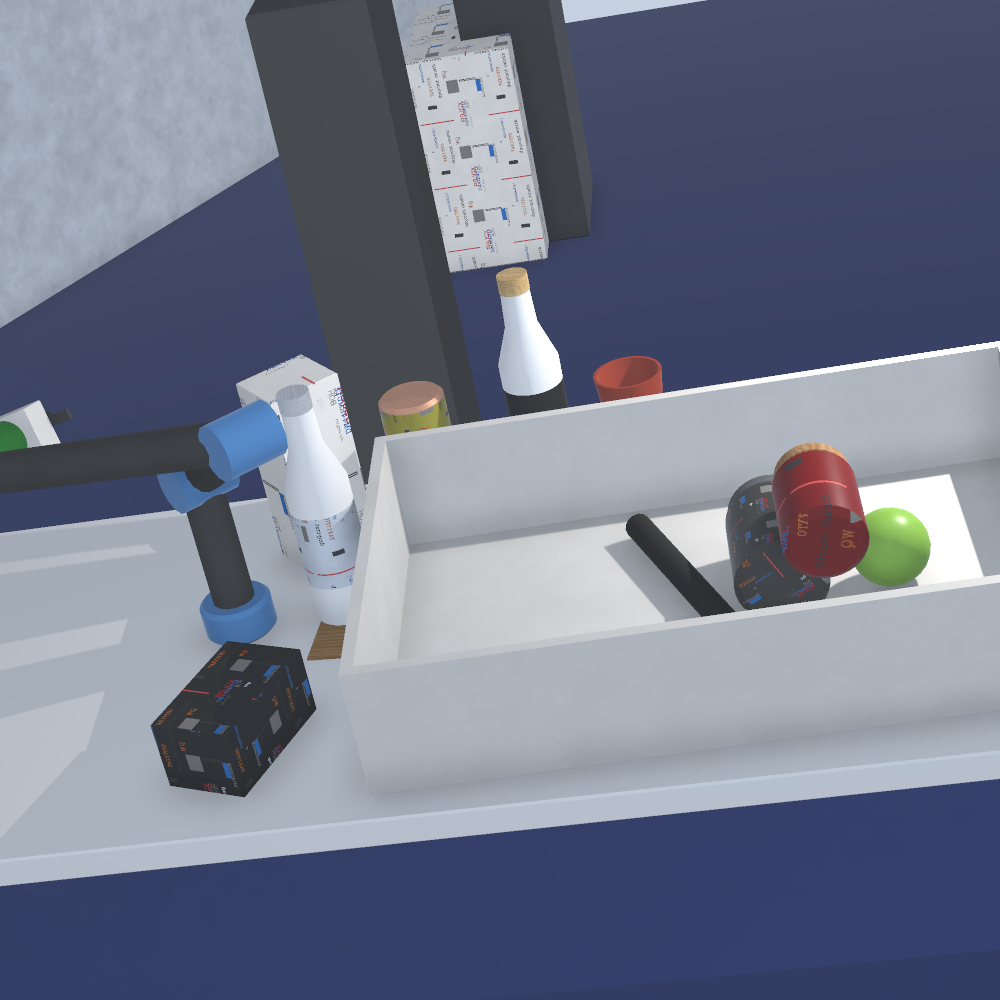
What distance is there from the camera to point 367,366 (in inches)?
135.38

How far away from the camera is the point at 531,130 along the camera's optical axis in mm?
4681

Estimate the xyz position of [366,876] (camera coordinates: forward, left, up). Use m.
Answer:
(2.966, 0.188, -0.530)

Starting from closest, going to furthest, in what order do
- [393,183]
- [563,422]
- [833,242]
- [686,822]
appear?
[563,422], [686,822], [393,183], [833,242]

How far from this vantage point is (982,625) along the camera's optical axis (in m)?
1.632

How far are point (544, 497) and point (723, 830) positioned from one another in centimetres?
102.5

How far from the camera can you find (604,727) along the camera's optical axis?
168.8 cm

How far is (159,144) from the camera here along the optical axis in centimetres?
530.5

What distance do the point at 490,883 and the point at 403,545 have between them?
3.316 ft

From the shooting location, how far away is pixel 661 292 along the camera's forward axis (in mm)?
4468

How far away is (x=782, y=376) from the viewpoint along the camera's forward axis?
77.54 inches

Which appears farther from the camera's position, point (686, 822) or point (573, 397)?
point (573, 397)

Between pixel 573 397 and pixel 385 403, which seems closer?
pixel 385 403

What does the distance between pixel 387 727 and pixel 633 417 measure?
0.448 metres

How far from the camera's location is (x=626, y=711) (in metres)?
1.680

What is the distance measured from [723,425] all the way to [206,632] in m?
0.525

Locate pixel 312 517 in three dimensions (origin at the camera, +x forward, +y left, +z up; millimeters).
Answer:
(1905, 170, -16)
